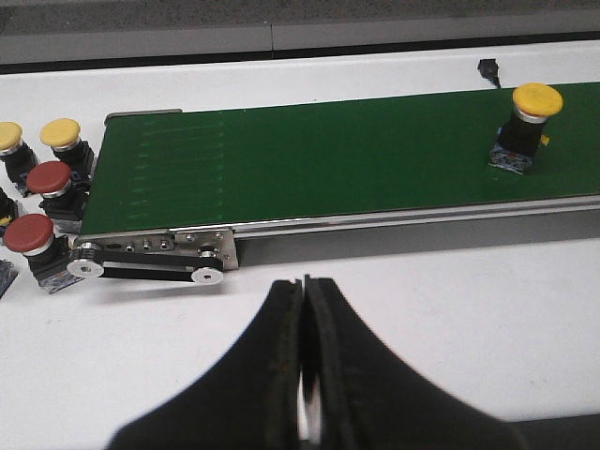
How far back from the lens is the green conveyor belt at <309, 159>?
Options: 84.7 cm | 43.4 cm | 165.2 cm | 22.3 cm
43.4 cm
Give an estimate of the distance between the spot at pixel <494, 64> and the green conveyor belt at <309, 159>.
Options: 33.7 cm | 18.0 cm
33.7 cm
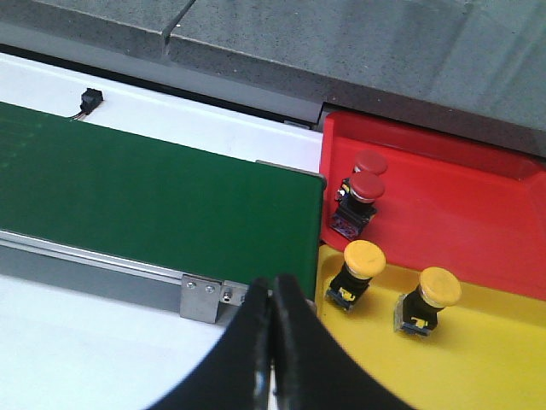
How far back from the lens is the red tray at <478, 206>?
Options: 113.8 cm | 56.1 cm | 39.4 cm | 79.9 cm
56.1 cm
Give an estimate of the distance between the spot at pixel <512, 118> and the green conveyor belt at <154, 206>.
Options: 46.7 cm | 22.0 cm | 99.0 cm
46.7 cm
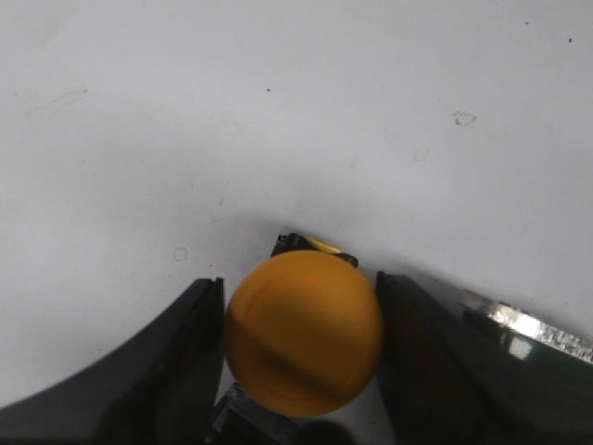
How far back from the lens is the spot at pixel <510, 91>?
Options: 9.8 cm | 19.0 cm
19.0 cm
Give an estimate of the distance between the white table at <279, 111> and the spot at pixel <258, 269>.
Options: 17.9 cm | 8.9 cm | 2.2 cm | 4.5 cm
8.9 cm
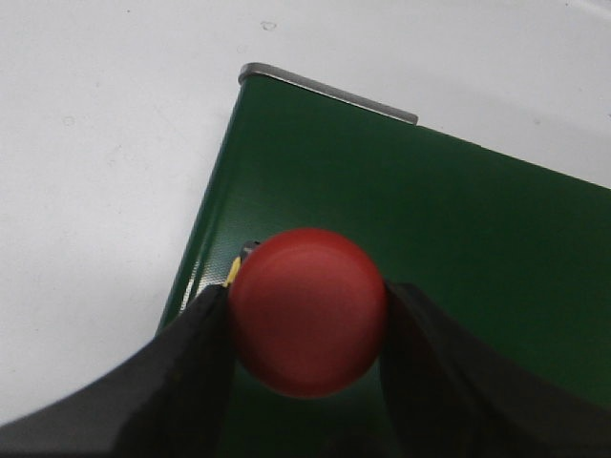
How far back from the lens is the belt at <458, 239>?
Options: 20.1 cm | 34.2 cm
20.1 cm
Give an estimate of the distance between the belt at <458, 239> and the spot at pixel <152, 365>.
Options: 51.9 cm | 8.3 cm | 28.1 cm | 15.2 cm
15.2 cm
